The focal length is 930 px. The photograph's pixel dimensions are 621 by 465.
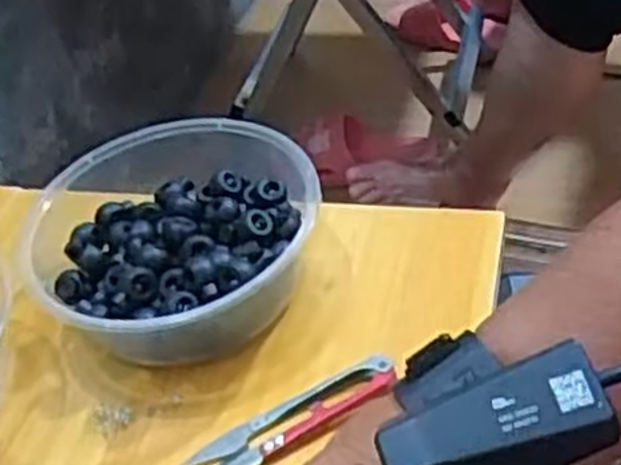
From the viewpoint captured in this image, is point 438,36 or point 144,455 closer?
point 144,455

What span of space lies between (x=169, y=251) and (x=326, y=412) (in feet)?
0.381

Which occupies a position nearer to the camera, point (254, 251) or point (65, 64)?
point (254, 251)

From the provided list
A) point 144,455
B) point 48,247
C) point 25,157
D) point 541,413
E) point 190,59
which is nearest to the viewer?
point 541,413

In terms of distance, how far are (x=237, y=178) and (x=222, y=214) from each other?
3.3 cm

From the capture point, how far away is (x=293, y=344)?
0.465 metres

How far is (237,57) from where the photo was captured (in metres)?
1.556

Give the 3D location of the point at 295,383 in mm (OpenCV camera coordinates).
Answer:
(-6, 69, 444)

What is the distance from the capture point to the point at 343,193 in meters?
1.288

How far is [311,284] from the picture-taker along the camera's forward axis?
0.492m

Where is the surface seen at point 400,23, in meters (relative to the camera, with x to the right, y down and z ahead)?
(0.149, -0.346, 1.508)

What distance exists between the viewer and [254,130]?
0.499 meters

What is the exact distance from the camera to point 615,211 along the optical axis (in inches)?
12.71

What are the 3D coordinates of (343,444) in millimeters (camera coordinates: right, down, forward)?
(12, 71, 324)

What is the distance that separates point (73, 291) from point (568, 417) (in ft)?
0.906

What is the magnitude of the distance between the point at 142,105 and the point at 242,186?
32.78 inches

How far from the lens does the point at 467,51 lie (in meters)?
1.419

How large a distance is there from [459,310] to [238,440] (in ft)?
0.416

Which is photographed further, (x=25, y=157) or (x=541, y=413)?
(x=25, y=157)

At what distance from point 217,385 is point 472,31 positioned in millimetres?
1064

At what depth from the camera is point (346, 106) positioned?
1.383 metres

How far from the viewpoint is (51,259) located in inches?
19.18

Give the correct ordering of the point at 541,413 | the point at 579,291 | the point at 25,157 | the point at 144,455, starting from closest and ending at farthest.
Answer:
the point at 541,413 < the point at 579,291 < the point at 144,455 < the point at 25,157
